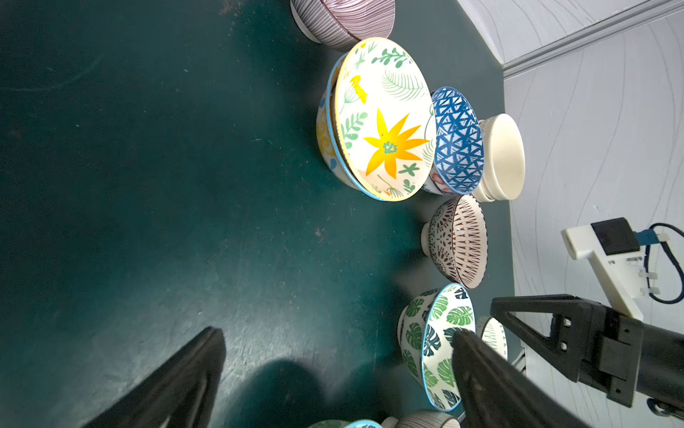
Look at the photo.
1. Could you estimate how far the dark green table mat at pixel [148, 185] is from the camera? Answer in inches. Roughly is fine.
Somewhere near 5 inches.
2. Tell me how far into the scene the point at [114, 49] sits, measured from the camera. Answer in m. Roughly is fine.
Estimated at 0.13 metres.
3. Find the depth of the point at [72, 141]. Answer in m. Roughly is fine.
It's about 0.12 metres away.
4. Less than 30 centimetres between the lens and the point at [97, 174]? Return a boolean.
true
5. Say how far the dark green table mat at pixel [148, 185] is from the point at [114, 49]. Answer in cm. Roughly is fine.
Roughly 7 centimetres in a straight line.
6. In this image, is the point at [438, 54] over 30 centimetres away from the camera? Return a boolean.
true
